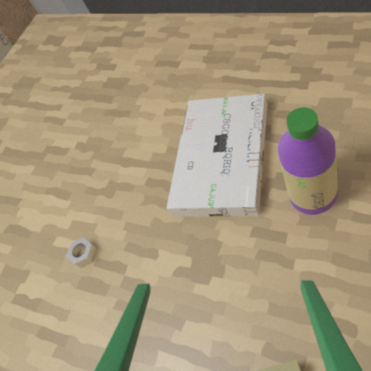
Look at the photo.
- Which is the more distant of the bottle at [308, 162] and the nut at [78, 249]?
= nut
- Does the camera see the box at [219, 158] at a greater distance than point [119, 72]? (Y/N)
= N
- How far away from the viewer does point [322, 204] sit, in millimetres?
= 465
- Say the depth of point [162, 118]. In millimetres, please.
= 650
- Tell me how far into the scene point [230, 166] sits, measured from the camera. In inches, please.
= 20.9
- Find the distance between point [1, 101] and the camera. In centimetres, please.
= 80.9
